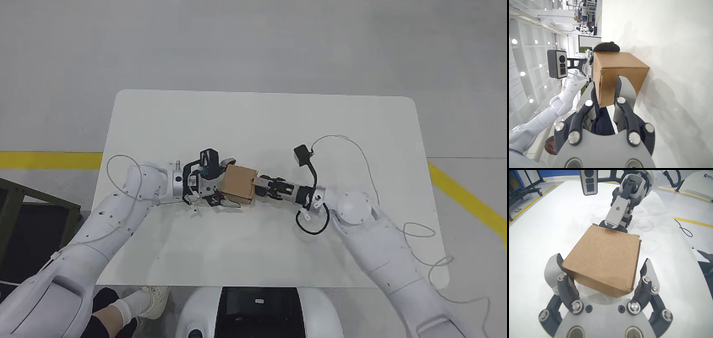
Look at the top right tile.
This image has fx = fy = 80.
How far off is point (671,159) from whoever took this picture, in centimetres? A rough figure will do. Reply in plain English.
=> Point (671,159) has a depth from the camera of 9 centimetres.
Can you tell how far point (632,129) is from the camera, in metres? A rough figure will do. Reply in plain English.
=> The depth of point (632,129) is 0.06 metres.
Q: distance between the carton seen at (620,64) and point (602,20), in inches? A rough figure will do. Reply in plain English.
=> The vector from the carton seen at (620,64) to point (602,20) has a length of 19 inches.
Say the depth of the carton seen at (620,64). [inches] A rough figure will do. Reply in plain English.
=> Measured from the camera, the carton seen at (620,64) is 5 inches away.
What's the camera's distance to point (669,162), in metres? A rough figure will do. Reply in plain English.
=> The camera sees point (669,162) at a depth of 0.09 metres.
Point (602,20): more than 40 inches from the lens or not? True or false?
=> false
